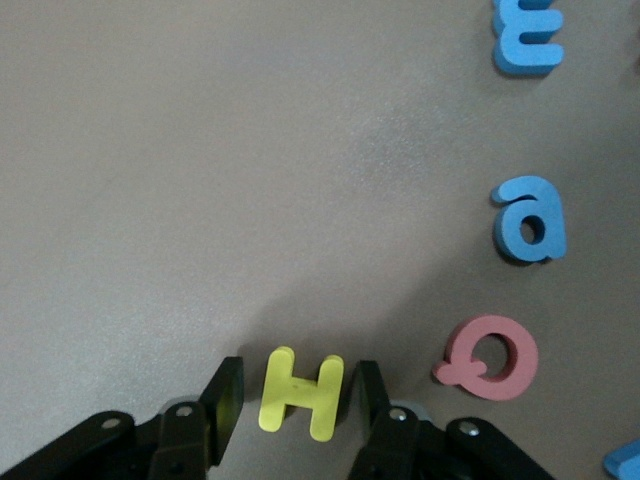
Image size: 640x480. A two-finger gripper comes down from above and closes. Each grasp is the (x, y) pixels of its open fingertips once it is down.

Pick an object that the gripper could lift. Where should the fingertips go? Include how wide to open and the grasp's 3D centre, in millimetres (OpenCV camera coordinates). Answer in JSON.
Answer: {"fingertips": [[466, 222], [582, 217]], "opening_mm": 46, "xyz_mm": [80, -10, 154]}

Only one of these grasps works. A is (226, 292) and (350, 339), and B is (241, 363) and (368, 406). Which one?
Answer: B

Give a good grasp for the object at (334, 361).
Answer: [[239, 377], [366, 400]]

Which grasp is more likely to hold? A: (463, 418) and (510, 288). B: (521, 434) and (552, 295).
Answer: A

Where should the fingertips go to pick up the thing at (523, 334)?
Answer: [[446, 417], [521, 294]]

